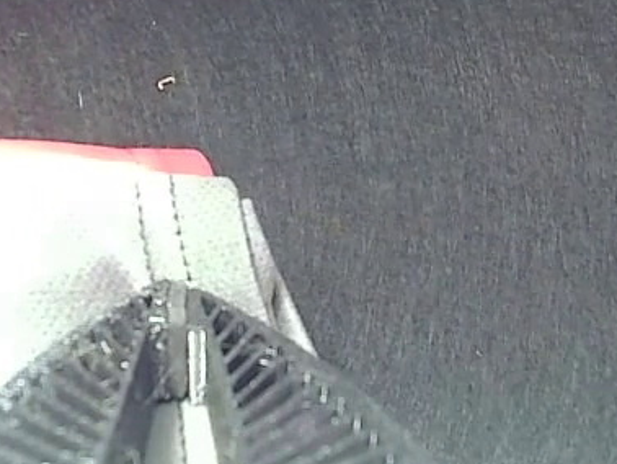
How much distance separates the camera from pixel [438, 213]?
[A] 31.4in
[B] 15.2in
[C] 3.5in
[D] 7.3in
D

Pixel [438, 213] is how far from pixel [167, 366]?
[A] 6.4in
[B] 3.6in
B

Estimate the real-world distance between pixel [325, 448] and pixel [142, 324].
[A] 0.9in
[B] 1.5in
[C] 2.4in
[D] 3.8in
B

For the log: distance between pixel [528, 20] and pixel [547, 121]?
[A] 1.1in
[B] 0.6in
A

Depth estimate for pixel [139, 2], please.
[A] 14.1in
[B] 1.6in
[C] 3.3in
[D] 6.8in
D

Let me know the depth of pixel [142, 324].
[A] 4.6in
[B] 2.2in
A

